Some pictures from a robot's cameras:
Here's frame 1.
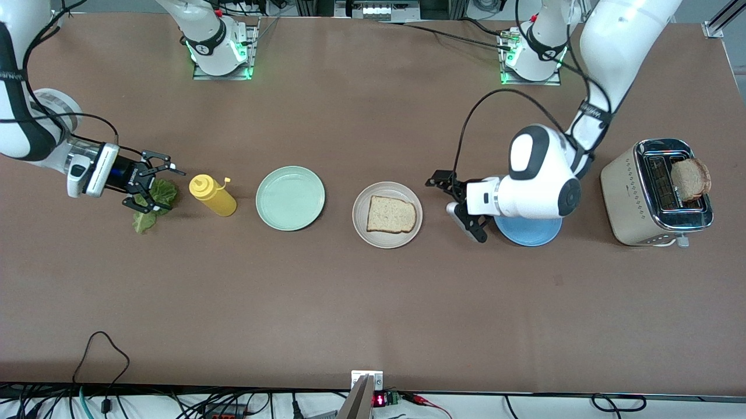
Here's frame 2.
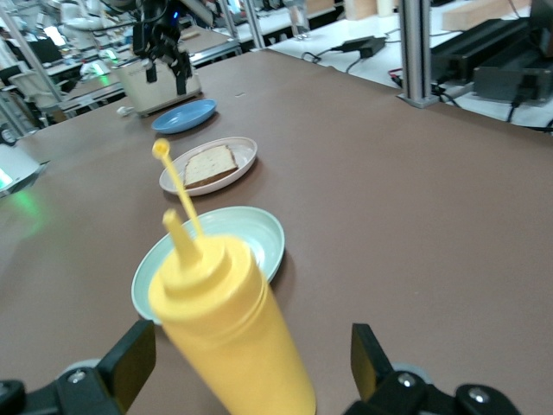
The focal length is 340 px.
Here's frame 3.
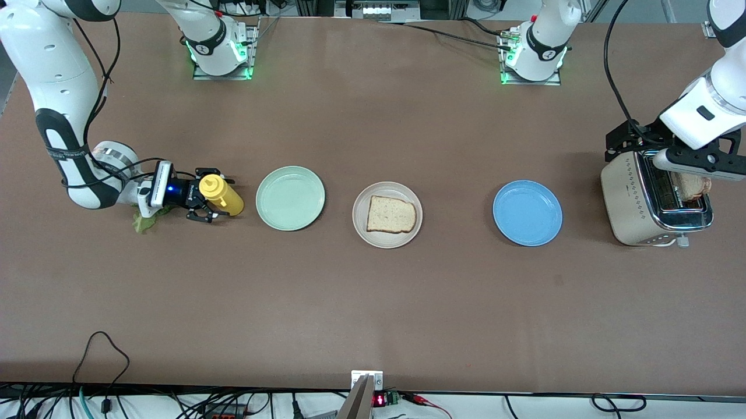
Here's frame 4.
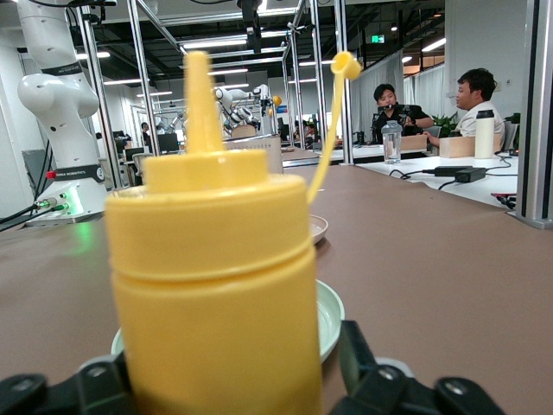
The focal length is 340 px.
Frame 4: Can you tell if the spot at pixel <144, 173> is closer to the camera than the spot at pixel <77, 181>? yes
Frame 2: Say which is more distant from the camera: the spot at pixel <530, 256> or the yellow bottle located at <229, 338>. My answer is the spot at pixel <530, 256>.
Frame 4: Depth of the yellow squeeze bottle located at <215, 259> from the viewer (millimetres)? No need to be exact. 85 millimeters from the camera.
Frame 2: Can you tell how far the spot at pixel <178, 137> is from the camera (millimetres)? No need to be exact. Roughly 894 millimeters from the viewpoint.
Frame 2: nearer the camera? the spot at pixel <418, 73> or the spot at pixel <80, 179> The spot at pixel <418, 73>, by the look of it.
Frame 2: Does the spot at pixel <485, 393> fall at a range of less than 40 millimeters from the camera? no
